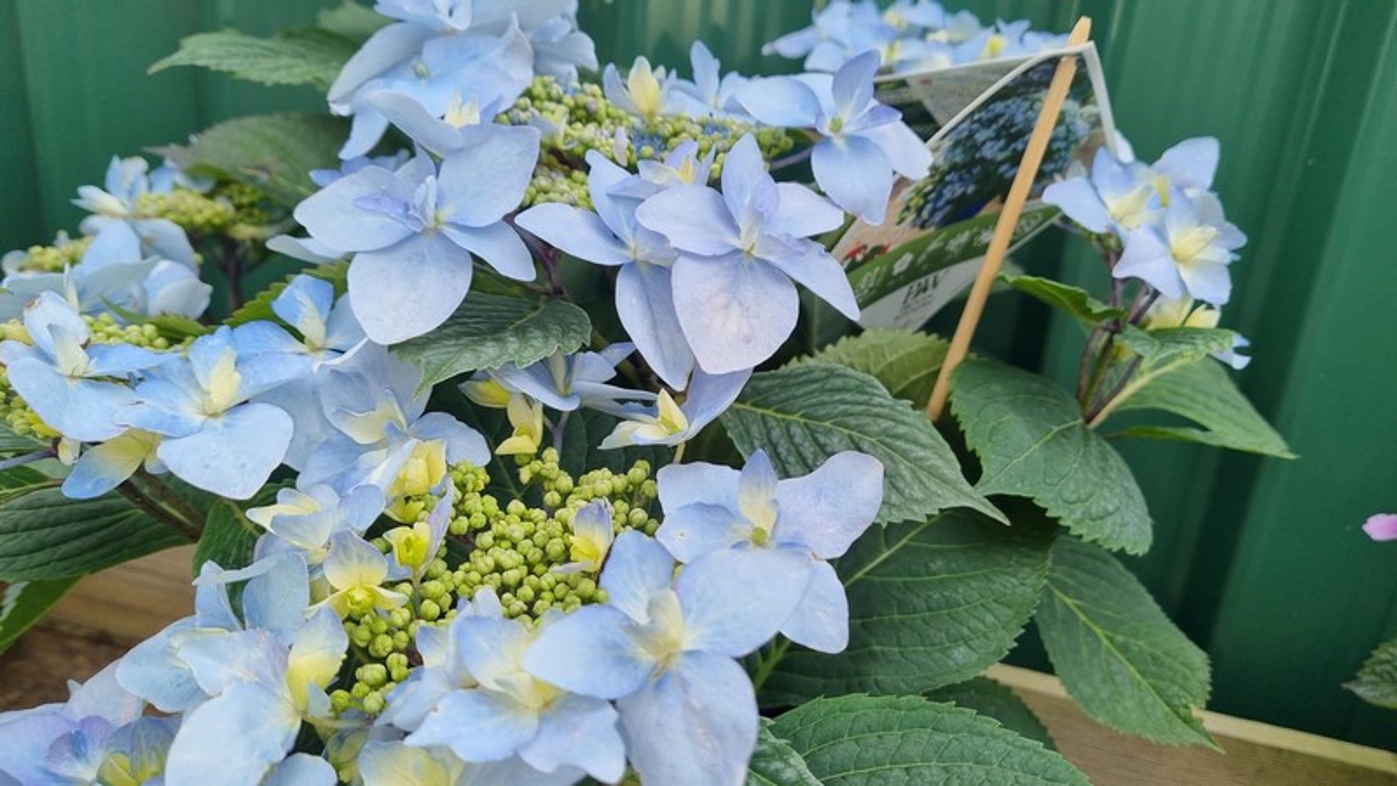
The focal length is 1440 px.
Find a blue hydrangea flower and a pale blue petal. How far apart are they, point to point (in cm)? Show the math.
Blue hydrangea flower: pixel (426, 229), depth ≈ 41.7 cm
Pale blue petal: pixel (231, 451), depth ≈ 38.6 cm
Gap across the image ≈ 7.8 cm
Depth gap = 41.7 - 38.6 = 3.1 cm
Straight-line distance = sqrt(gap across the image^2 + depth gap^2) = sqrt(7.8^2 + 3.1^2) = 8.4 cm
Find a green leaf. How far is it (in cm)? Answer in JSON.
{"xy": [853, 423], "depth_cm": 45.5}
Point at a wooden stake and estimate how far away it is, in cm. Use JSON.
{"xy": [1008, 219], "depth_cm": 50.6}
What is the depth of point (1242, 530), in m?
0.643
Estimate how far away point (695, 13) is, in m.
0.640
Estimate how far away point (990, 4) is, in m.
0.621
